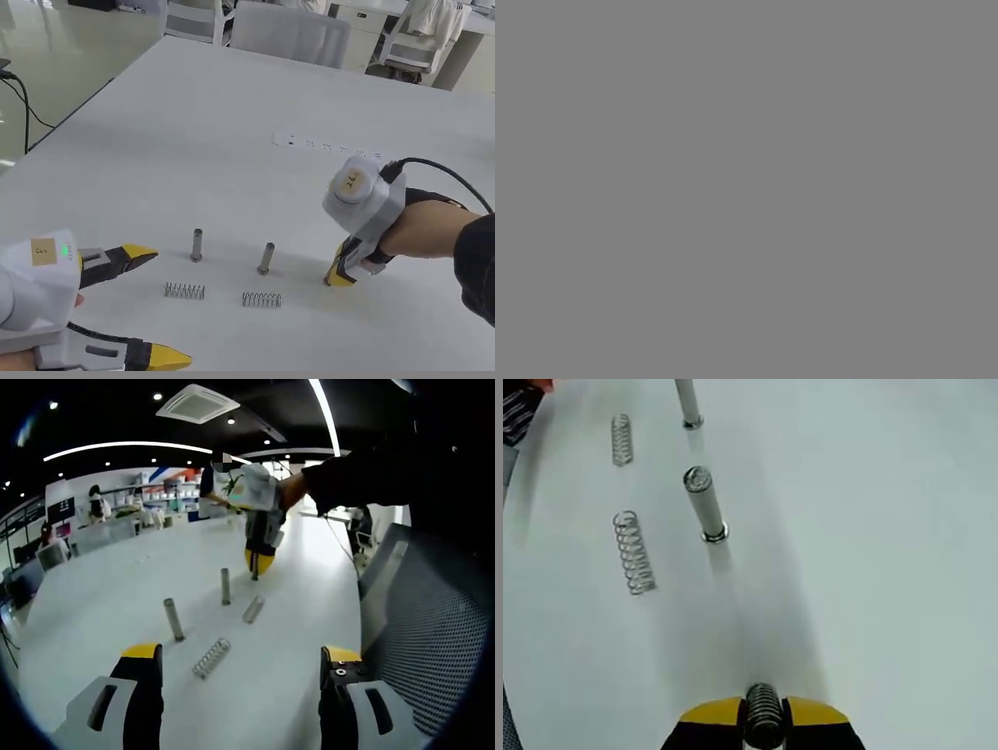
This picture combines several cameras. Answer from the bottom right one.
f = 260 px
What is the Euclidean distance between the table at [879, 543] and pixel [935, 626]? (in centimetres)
approx. 7 cm
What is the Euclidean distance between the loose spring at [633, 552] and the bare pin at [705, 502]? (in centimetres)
approx. 7 cm
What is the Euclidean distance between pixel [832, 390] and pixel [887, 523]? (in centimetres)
approx. 15 cm
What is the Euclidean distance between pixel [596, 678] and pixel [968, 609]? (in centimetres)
approx. 26 cm
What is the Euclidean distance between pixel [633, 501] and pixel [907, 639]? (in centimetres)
approx. 20 cm
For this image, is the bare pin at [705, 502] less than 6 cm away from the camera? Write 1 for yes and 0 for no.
0
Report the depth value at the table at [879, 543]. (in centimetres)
approx. 15 cm
